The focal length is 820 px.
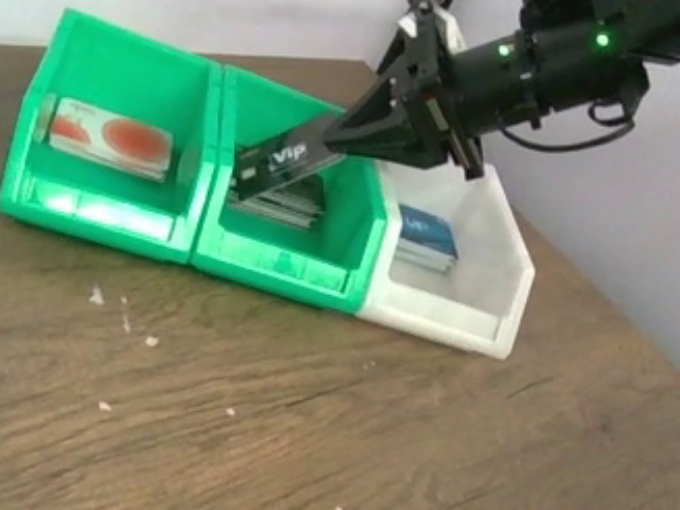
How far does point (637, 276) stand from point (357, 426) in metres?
0.435

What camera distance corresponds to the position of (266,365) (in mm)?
517

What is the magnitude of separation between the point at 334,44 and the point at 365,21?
44 mm

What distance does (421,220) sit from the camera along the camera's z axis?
70.6 cm

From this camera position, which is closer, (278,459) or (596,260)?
(278,459)

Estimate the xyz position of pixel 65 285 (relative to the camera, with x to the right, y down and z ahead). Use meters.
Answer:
(-0.169, 0.019, 0.493)

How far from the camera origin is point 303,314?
1.880 feet

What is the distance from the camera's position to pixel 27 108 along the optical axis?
48.8 cm

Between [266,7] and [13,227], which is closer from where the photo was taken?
[13,227]

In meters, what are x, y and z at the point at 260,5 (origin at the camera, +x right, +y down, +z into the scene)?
(-0.080, -0.244, 0.827)

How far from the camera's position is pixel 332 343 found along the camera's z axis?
562 mm

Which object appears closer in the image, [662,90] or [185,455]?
[185,455]

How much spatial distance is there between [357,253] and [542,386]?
0.192 meters

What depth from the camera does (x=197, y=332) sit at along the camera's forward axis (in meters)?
0.513

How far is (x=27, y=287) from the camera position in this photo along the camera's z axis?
18.87 inches

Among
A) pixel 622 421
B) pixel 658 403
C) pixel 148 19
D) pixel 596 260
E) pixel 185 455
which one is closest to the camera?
pixel 185 455

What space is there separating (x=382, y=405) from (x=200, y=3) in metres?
0.443

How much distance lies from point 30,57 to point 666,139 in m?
0.583

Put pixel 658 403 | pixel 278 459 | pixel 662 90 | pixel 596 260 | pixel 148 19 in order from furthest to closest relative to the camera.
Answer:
pixel 596 260 > pixel 662 90 > pixel 148 19 > pixel 658 403 > pixel 278 459

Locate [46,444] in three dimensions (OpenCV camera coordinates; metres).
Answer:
(-0.150, 0.097, 0.401)

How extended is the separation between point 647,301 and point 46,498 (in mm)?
636

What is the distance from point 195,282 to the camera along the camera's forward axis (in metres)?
0.548

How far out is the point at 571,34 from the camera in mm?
516
